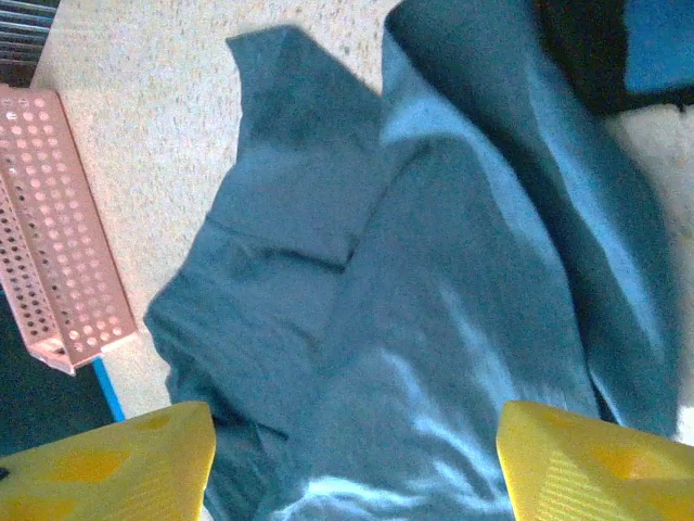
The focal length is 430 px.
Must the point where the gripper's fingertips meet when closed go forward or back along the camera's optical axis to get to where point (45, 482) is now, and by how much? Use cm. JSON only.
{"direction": "back", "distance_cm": 3.2}

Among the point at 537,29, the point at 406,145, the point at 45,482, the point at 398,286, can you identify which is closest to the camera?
the point at 45,482

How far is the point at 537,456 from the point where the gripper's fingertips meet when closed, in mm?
37

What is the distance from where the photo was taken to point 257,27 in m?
0.26

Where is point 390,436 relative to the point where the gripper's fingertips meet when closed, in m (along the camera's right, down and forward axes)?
(0.024, 0.067, 0.157)

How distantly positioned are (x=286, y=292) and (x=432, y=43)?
0.19 m

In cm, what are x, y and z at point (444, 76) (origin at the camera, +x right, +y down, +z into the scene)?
(4.1, -8.0, 18.1)

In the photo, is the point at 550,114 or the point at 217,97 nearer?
the point at 550,114

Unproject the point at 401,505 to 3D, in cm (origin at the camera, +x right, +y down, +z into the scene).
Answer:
(3.3, 15.1, 26.5)

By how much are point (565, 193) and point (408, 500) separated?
0.673ft

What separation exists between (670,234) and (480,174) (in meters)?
0.07

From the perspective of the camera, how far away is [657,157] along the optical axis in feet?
0.49

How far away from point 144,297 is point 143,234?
0.09 m

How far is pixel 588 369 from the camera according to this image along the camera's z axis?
0.17 m

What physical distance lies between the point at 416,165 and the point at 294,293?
146 millimetres

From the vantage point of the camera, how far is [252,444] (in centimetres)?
41.3

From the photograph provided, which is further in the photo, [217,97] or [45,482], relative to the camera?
[217,97]

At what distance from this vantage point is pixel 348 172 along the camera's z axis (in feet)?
0.80

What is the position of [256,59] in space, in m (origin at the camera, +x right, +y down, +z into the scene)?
(-0.058, -0.129, 0.265)

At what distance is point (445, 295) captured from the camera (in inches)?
8.12

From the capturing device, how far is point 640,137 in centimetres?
15.2

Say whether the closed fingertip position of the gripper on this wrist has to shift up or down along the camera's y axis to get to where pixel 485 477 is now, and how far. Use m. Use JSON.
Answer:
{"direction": "down", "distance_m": 0.079}

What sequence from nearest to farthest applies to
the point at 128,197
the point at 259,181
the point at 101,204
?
the point at 259,181 < the point at 128,197 < the point at 101,204

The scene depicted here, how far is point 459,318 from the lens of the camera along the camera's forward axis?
0.669 ft

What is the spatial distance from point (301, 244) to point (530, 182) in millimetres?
158

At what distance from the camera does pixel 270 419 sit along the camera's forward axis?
1.268 ft

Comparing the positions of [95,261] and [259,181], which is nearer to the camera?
[259,181]
